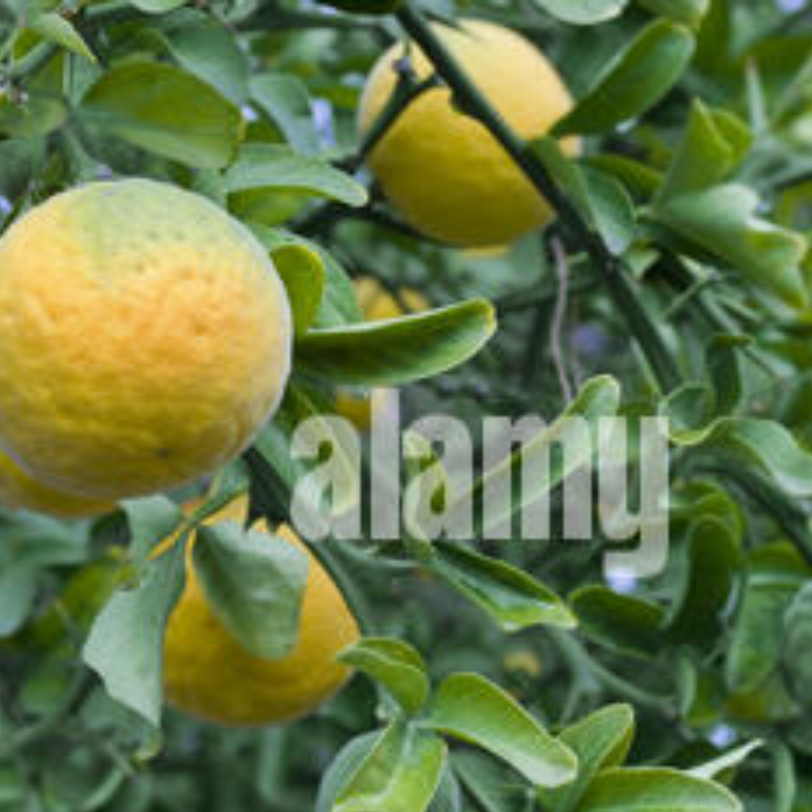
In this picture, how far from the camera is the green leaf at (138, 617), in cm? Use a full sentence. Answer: The depth of the green leaf at (138, 617) is 40.4 centimetres.
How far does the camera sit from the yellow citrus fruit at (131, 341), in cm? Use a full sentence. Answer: The z-distance from the camera to the yellow citrus fruit at (131, 341) is 37.2 centimetres.
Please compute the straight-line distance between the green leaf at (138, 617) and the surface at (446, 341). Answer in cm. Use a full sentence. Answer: In the real scene, the green leaf at (138, 617) and the surface at (446, 341) are separated by 6.6 centimetres, point to point.
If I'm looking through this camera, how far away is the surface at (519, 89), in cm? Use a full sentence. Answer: The surface at (519, 89) is at a depth of 49.0 centimetres.
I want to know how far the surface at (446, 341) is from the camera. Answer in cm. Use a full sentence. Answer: Along the camera's viewing axis, the surface at (446, 341) is 39.6 centimetres out.
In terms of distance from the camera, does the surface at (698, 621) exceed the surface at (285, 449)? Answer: yep
